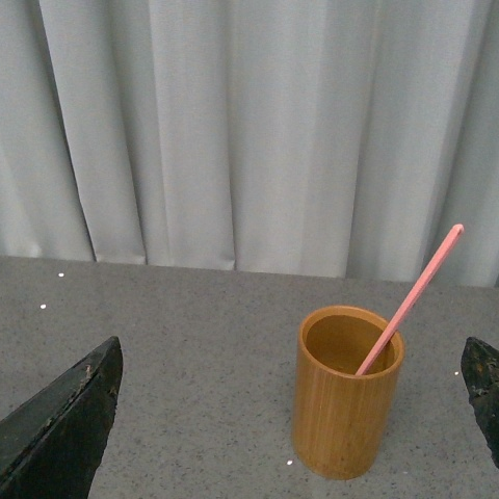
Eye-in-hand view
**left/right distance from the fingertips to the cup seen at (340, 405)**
Right by 6.0 cm.

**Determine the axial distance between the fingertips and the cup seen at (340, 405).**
13.6 cm.

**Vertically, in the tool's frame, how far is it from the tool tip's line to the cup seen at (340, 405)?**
Down by 18.5 cm.

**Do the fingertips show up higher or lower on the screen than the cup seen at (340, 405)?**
Higher.

